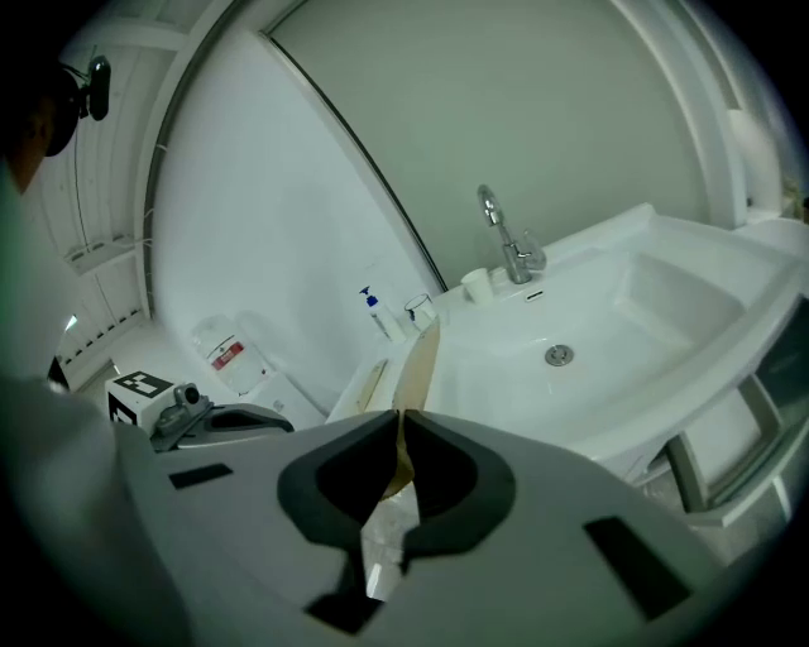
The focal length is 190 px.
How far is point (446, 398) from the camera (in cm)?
42.9
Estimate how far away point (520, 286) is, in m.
0.449
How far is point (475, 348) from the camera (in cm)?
49.9
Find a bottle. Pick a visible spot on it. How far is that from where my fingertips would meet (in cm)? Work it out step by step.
Where the fingertips would meet: pixel (392, 409), depth ≈ 10.7 cm
Bottle: pixel (383, 317), depth ≈ 54.9 cm
Ahead = object depth − fingertip depth = 54.9 − 10.7 = 44.2 cm
Right of the fingertips ≈ -5.4 cm
Down from the fingertips ≈ -5.9 cm
Total distance = √(ahead² + right² + down²) = √(44.2² + (-5.4)² + (-5.9)²) = 44.9 cm
